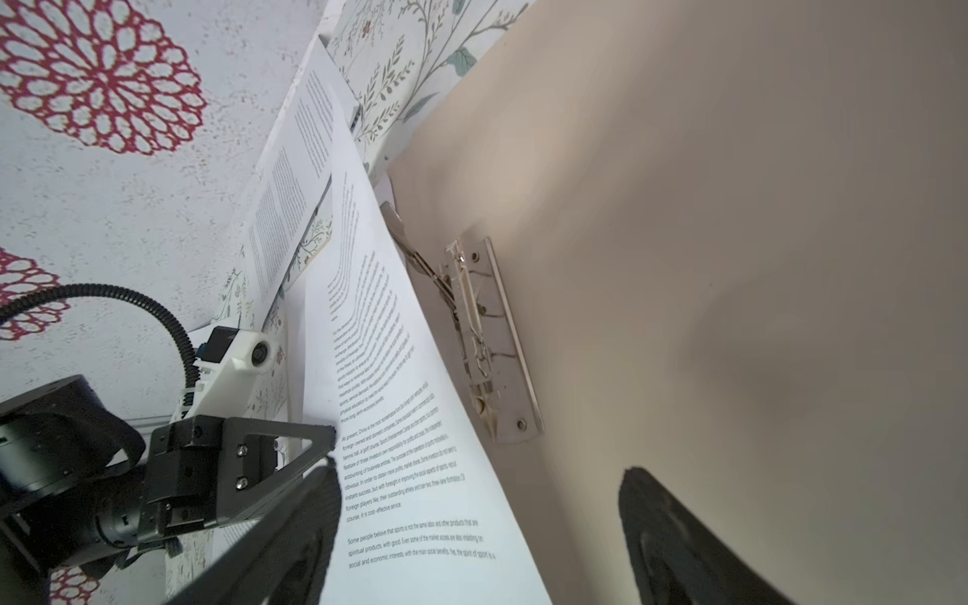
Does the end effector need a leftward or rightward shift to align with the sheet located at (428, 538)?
Left, judging by the image.
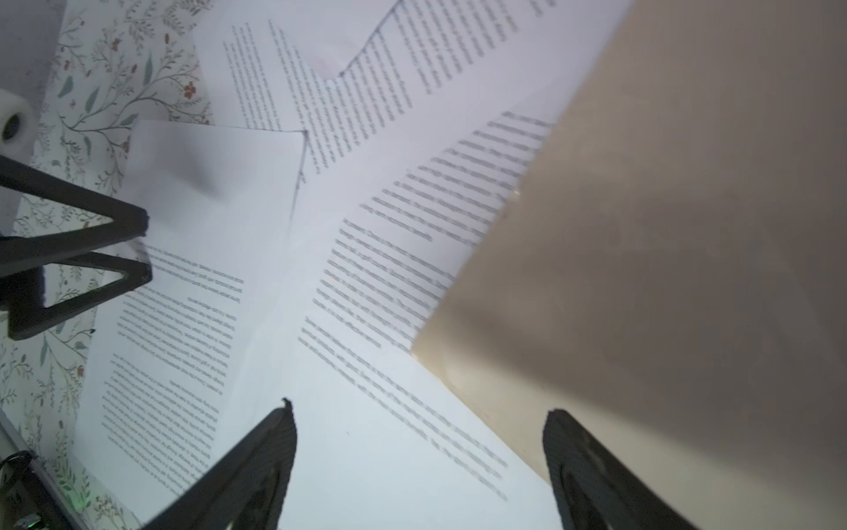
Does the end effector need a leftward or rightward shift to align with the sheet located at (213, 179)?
Left, judging by the image.
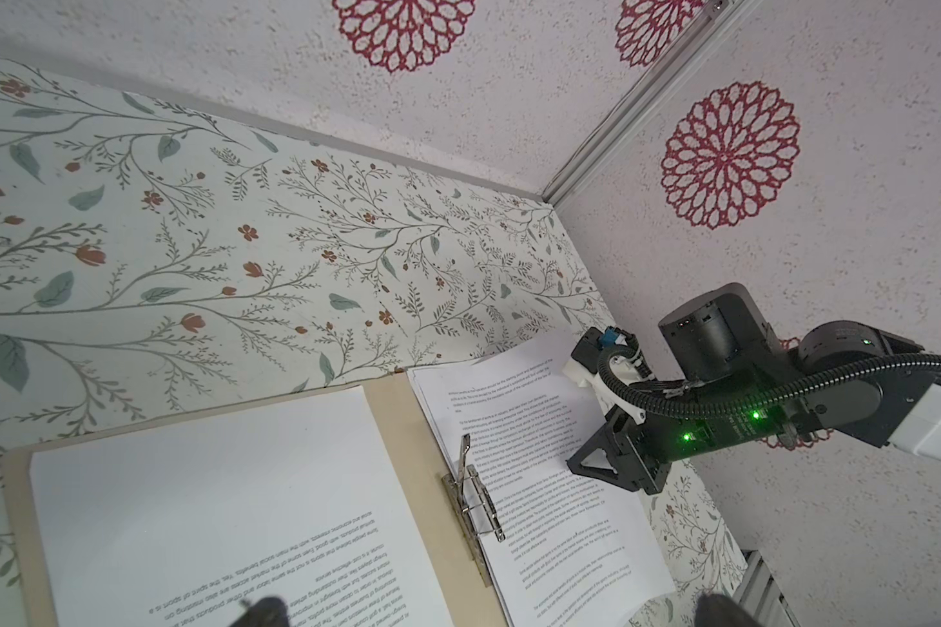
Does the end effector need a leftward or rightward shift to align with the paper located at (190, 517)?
Left, judging by the image.
